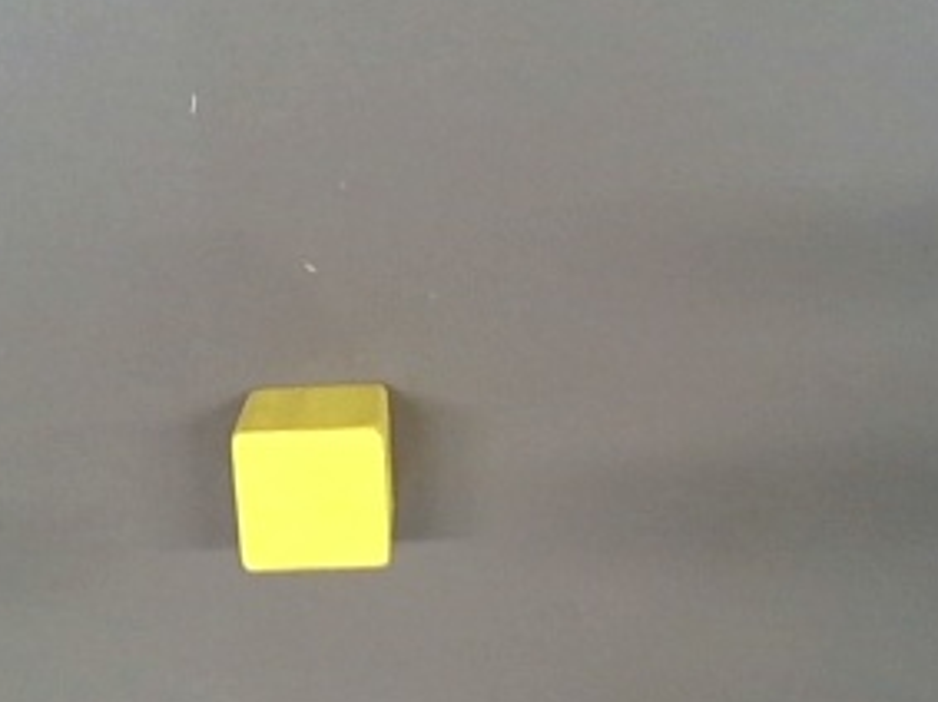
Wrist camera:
**Question:** Is the breadth of the bright yellow block smaller than 27 mm?
**Answer:** no

**Question:** camera to the bright yellow block distance pls
**Answer:** 410 mm, roughly.

